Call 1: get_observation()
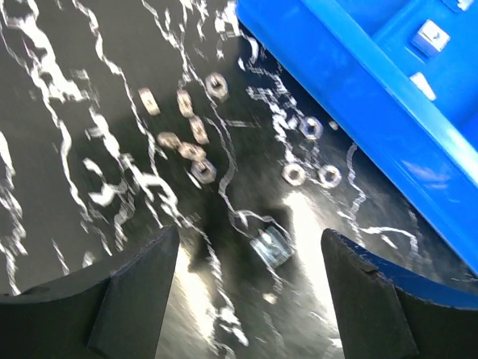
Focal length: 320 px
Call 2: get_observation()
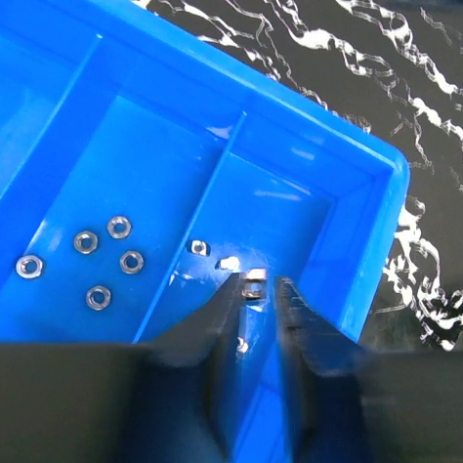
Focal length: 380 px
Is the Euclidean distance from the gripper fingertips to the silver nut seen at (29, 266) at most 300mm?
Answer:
yes
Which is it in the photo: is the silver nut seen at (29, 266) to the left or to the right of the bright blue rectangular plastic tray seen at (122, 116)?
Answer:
left
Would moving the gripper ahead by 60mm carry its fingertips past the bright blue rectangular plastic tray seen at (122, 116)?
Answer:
no
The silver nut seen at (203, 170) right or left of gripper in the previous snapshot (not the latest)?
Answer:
left
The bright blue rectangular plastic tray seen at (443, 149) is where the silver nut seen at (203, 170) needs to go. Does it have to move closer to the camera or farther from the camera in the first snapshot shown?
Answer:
closer
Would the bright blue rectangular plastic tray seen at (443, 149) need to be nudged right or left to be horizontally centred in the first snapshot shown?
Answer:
left
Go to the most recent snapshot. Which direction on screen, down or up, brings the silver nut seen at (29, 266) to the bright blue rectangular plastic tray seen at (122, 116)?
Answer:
up
